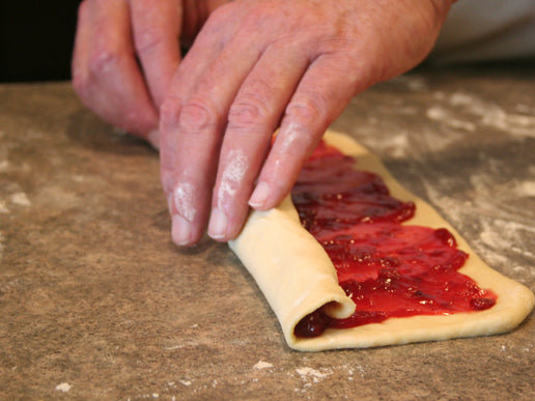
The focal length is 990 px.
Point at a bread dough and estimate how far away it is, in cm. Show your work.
Pixel: (318, 285)
Edge pixels: (229, 244), (528, 314)
Size in pixels = √((528 − 229)² + (314 − 244)²) = 307 px
True size ≈ 13.5 cm
Depth = focal length × true size / size in pixels = 990 × 13.5 / 307 = 43.5 cm
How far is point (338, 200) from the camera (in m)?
0.530
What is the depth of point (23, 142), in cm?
61.5
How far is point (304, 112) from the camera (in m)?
0.462
